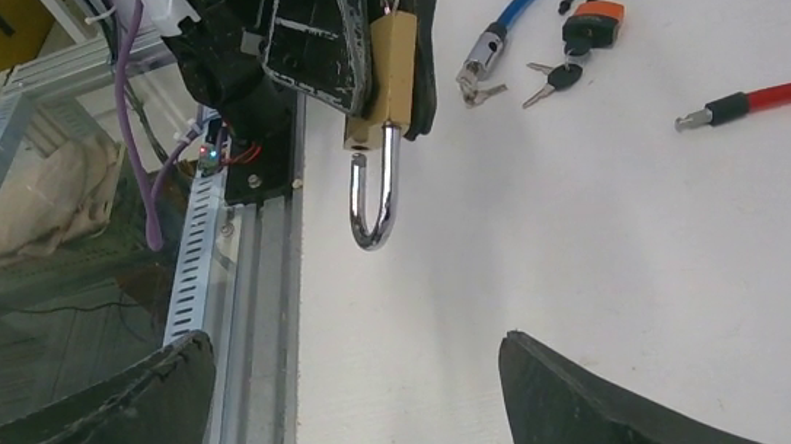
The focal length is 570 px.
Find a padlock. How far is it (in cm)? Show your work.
Location: (392, 31)
Endpoints: (370, 149), (407, 12)
Apparent size = √((407 − 370)² + (149 − 12)²) = 142 px
Actual size ≈ 4.9 cm
Depth = focal length × actual size ÷ apparent size = 570 × 4.9 ÷ 142 = 19.7 cm
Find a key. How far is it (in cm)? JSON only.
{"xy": [563, 76], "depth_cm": 49.7}
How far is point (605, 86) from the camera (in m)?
0.486
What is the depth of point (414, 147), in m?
0.517
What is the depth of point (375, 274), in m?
0.455
